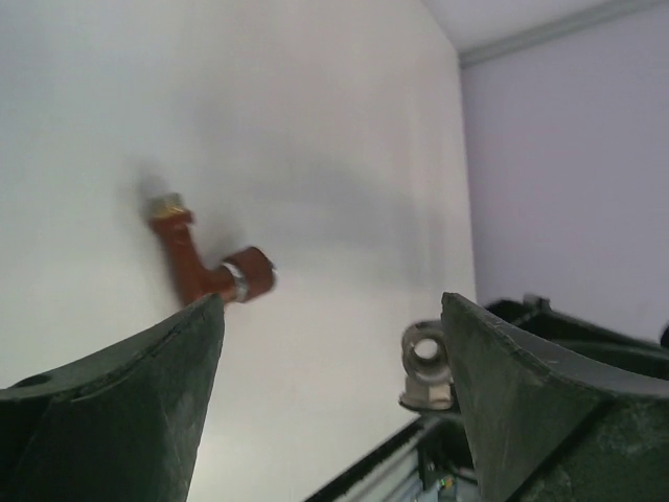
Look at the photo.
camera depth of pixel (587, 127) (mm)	819
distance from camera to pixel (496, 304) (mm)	252
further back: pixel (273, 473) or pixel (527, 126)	pixel (527, 126)
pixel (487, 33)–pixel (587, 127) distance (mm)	286
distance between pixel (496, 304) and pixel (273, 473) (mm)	229
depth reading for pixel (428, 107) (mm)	715
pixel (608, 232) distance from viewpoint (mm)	792
